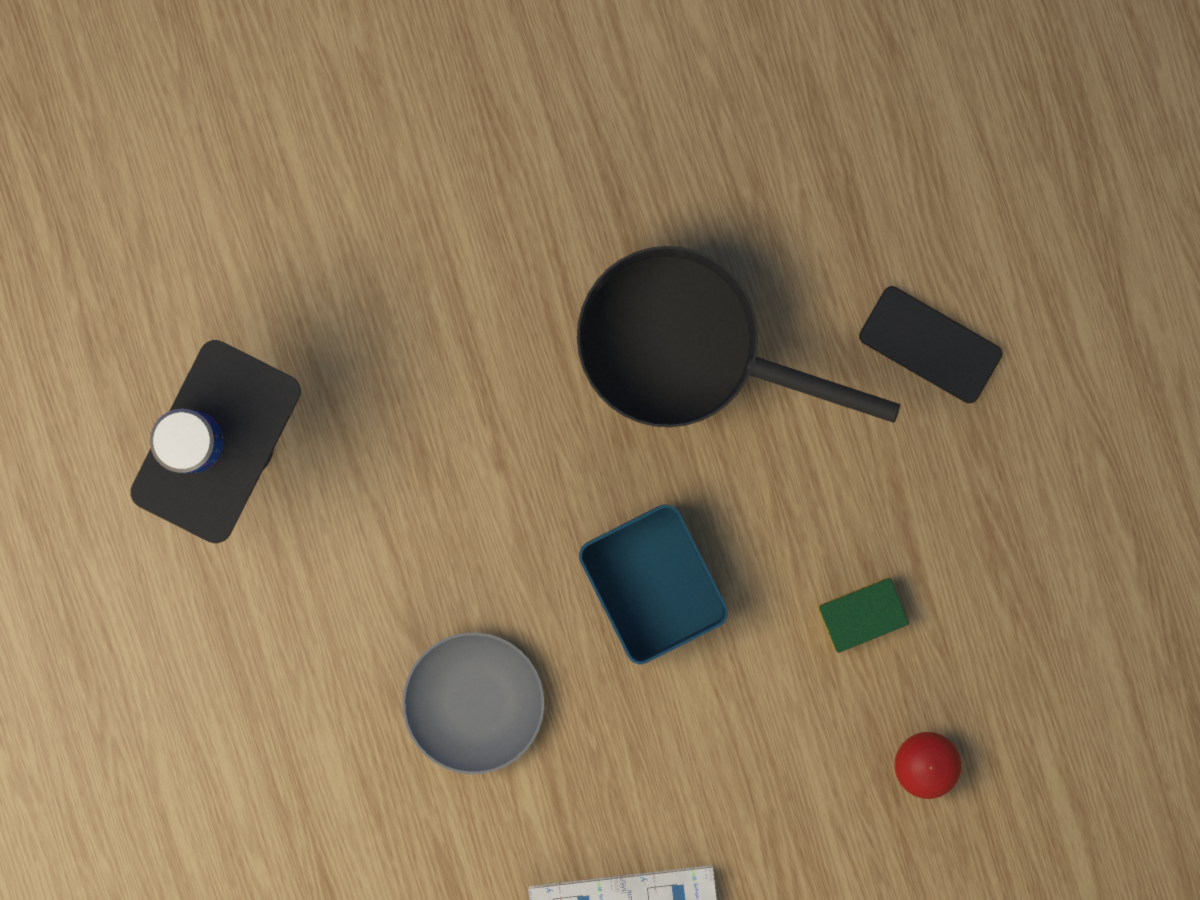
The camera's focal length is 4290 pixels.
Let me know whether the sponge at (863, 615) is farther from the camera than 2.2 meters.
Yes

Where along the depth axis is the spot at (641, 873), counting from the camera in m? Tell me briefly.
Its depth is about 4.82 meters.

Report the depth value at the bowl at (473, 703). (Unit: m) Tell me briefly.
It's 4.82 meters away.

